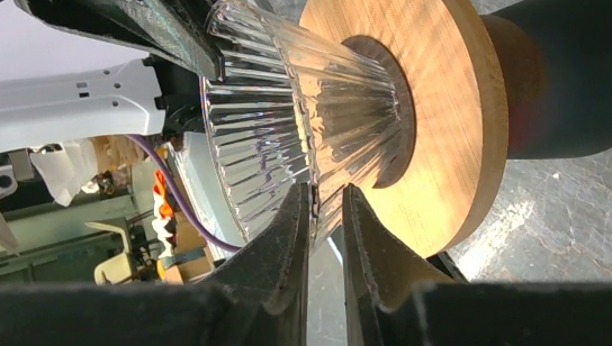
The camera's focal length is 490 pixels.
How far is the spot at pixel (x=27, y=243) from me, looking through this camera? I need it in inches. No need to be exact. Maybe 238 in.
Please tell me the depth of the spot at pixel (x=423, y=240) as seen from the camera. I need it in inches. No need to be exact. Its depth is about 7 in.
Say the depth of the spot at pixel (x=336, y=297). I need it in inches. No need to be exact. Approximately 22 in.
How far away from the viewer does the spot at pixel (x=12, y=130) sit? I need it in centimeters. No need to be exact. The spot at pixel (x=12, y=130) sits about 42 cm away.
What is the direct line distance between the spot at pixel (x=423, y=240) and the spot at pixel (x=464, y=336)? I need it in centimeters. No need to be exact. Close to 15 cm.
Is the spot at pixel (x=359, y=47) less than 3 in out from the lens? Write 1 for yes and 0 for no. 0
